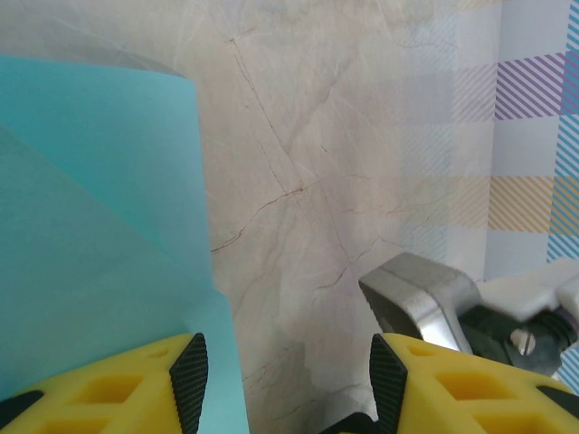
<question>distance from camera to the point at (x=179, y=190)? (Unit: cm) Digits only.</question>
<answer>9.2</answer>
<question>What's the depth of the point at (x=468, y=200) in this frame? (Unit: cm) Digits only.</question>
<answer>40.1</answer>
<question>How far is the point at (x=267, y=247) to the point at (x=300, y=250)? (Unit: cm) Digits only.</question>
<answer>2.1</answer>
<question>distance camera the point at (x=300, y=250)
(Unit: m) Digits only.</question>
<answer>0.142</answer>
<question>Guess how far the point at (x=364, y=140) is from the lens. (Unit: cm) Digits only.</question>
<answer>18.0</answer>
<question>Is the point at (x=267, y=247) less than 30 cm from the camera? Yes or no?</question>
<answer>yes</answer>
